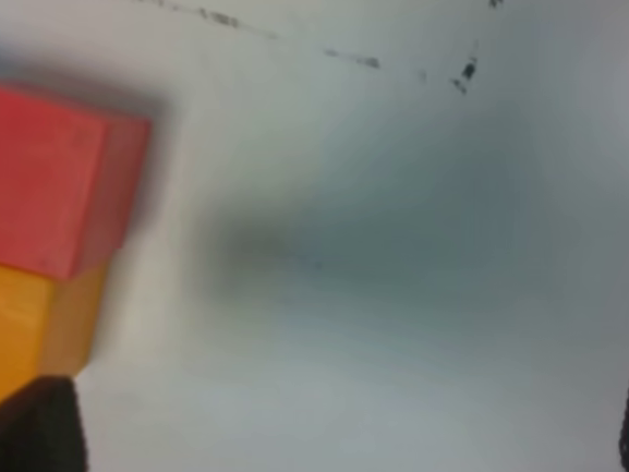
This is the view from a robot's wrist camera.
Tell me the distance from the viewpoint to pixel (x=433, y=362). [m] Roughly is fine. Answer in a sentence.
From where the picture was taken, pixel (x=433, y=362) is about 0.20 m away.
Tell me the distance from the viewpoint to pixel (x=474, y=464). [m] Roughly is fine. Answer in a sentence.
The distance between the lens and pixel (x=474, y=464) is 0.21 m.
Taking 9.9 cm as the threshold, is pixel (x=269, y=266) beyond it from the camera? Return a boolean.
true
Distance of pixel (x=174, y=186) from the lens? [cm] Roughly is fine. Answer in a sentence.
The distance between the lens and pixel (x=174, y=186) is 19 cm.
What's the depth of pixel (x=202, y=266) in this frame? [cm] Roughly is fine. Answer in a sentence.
The estimated depth of pixel (x=202, y=266) from the camera is 20 cm.
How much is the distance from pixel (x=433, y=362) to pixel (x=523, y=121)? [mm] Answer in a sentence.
The actual distance between pixel (x=433, y=362) and pixel (x=523, y=121) is close to 76 mm.
